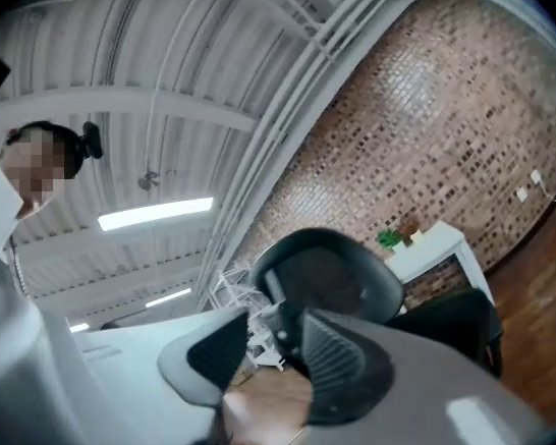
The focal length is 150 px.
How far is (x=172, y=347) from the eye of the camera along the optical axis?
0.046 m

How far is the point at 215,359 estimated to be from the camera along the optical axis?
0.061m

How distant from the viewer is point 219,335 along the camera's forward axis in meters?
0.066

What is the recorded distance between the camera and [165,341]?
49mm
